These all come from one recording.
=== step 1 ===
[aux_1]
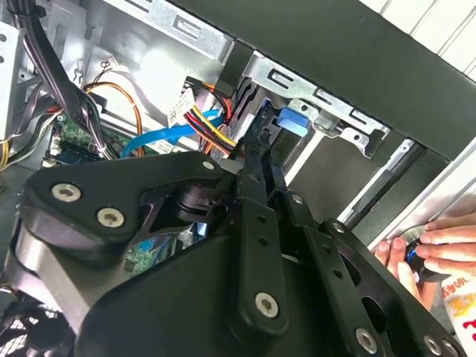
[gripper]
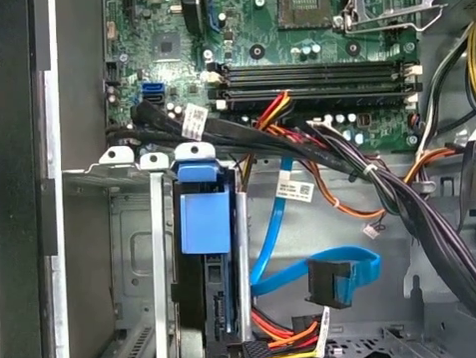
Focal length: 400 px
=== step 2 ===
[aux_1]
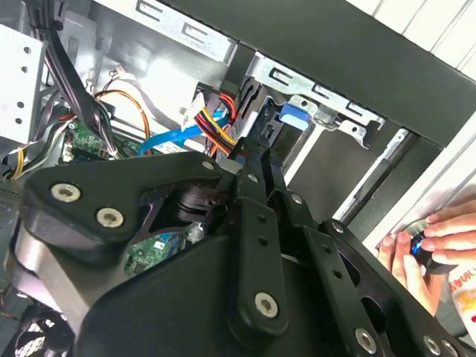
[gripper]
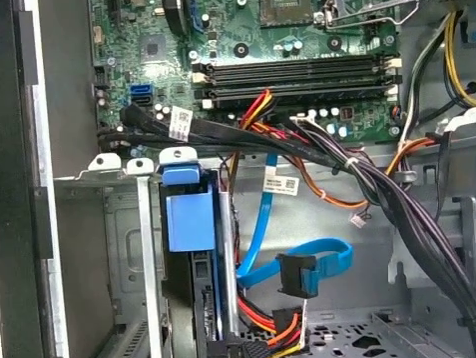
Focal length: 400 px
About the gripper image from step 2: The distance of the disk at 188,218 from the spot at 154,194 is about 0.8 inches.
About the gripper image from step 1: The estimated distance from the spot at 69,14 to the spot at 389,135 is 9.5 inches.
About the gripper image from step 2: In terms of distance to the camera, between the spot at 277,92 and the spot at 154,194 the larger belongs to the spot at 277,92.
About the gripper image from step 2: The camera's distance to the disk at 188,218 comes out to 7.1 inches.
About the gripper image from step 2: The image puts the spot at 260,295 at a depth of 13.3 inches.
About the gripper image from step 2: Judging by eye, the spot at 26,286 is 6.3 inches from the camera.
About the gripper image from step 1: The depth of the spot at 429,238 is 8.5 inches.
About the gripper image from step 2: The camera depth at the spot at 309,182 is 12.1 inches.
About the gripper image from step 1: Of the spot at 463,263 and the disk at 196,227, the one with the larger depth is the spot at 463,263.
